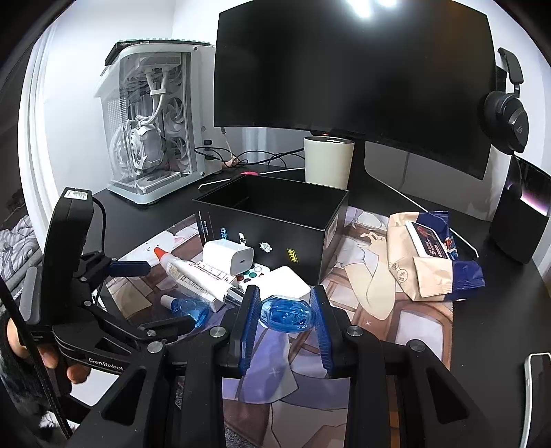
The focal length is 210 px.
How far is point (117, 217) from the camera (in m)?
0.392
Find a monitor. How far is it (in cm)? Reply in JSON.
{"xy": [351, 65], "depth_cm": 26.1}
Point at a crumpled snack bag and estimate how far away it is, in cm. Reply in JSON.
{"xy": [427, 255], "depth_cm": 20.7}
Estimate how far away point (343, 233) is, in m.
0.320
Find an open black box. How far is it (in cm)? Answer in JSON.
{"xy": [272, 221], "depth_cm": 20.9}
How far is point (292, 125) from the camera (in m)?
0.380
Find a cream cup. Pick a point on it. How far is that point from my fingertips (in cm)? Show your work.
Where the fingertips would meet: at (286, 298), depth ~ 12.9 cm
Cream cup: at (327, 165), depth ~ 31.0 cm
Forward = object depth - fingertip depth = 31.0 - 12.9 = 18.1 cm
Right of the fingertips ~ 6.5 cm
Down from the fingertips ~ -15.1 cm
Straight-line distance = sqrt(forward**2 + right**2 + down**2) = sqrt(18.1**2 + 6.5**2 + (-15.1)**2) = 24.5 cm
